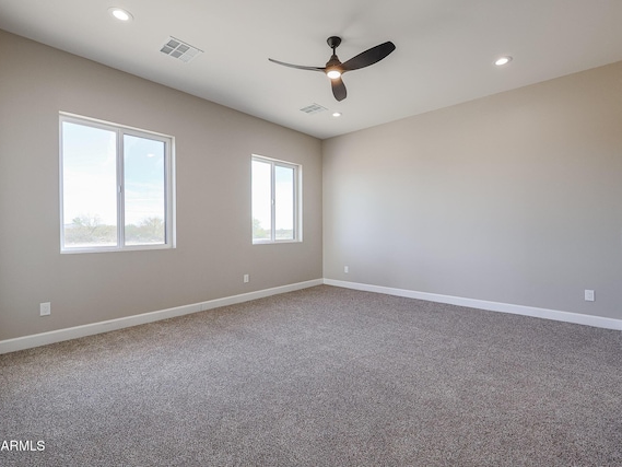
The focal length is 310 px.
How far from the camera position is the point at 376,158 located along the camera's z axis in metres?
5.48

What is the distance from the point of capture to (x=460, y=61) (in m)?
3.34

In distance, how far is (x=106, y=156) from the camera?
3594mm

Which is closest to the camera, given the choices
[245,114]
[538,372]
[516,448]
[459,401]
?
[516,448]

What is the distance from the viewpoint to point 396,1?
2468 mm

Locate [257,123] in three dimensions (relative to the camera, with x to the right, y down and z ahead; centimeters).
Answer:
(-88, -182, 516)

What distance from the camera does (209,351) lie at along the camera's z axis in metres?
2.95

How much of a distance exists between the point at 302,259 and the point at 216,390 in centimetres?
381

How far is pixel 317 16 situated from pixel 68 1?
6.51ft

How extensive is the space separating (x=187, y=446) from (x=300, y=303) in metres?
3.12

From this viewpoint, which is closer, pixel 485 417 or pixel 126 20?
pixel 485 417

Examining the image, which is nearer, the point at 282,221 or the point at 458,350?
the point at 458,350

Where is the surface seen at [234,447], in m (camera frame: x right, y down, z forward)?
(-0.40, 1.12, 1.64)

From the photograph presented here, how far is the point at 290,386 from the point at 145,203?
2.94 m

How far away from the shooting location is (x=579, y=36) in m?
2.87

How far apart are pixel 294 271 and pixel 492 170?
11.7 ft

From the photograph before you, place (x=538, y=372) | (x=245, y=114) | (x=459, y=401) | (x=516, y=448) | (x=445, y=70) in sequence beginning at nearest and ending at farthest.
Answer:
(x=516, y=448), (x=459, y=401), (x=538, y=372), (x=445, y=70), (x=245, y=114)

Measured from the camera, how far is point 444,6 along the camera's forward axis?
251cm

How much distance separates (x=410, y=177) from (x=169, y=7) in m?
3.84

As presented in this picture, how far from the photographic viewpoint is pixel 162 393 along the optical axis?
2207 mm

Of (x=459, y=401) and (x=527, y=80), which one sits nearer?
(x=459, y=401)

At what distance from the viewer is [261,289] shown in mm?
5202

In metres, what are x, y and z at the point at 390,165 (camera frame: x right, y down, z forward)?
(1.36, -1.15, 5.29)
